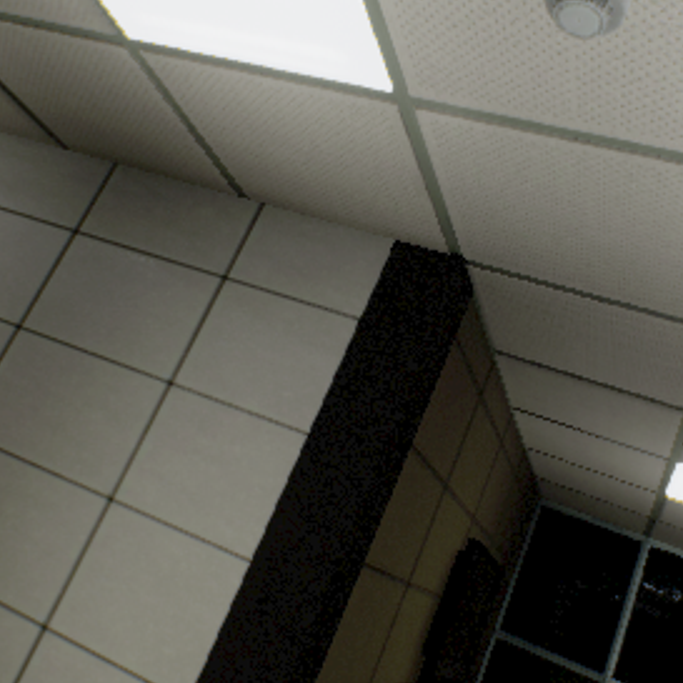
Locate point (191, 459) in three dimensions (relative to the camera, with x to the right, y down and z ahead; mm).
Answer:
(-558, 438, 3139)

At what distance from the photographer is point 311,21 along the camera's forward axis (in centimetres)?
207

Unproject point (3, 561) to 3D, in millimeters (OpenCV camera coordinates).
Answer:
(-1264, 824, 3211)

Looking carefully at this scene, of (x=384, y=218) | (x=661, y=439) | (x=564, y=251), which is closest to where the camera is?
(x=564, y=251)

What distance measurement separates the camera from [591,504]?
677 cm

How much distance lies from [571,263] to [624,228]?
38 cm

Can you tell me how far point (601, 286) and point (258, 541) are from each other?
1529 mm

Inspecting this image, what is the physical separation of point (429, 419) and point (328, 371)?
0.57 meters

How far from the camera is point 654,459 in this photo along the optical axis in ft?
15.2

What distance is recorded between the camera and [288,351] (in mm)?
3185

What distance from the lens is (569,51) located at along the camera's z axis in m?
1.75

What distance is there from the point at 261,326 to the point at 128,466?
0.74 meters

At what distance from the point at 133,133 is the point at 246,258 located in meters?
0.68

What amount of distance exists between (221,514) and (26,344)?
1.23m

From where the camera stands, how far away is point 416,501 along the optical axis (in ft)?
11.9

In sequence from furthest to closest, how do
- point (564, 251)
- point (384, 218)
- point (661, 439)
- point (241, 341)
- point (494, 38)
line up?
point (661, 439) > point (241, 341) > point (384, 218) > point (564, 251) > point (494, 38)

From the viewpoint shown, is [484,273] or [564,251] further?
[484,273]

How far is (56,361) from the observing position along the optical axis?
349 cm

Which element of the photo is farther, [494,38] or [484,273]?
[484,273]

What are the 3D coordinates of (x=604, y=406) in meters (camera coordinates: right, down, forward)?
(1.38, 0.33, 4.09)

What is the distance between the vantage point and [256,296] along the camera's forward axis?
10.9 feet

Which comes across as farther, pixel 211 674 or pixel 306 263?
pixel 306 263

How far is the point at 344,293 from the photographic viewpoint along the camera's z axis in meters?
3.21
